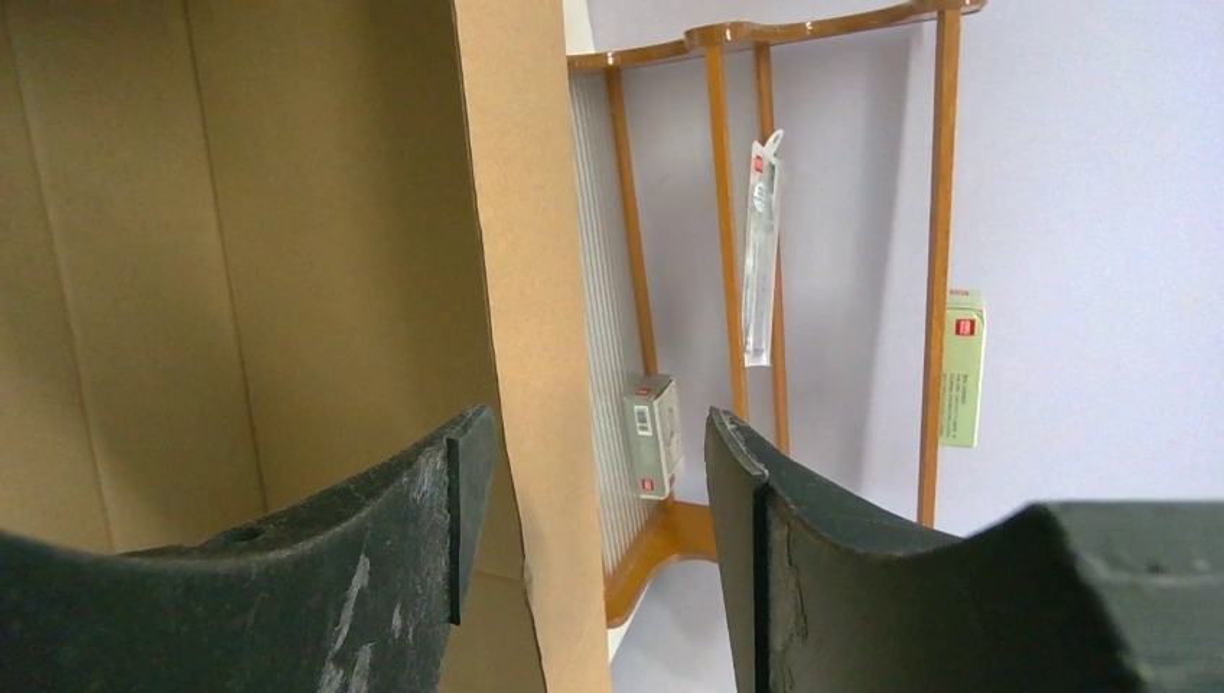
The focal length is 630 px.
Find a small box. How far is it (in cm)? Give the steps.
Position in the image: (651, 404)
Endpoints: (648, 376), (658, 498)
Size in the image = sqrt((658 - 648)^2 + (498 - 376)^2) = 122 px
Real size ≈ 12.4 cm
Distance from the camera = focal length * real size / size in the image = 630 * 12.4 / 122 = 64.0 cm
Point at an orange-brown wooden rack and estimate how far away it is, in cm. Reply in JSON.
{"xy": [673, 540], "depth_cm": 66.7}
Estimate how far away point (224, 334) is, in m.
0.273
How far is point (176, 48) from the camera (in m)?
0.251
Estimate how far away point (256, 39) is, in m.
0.242
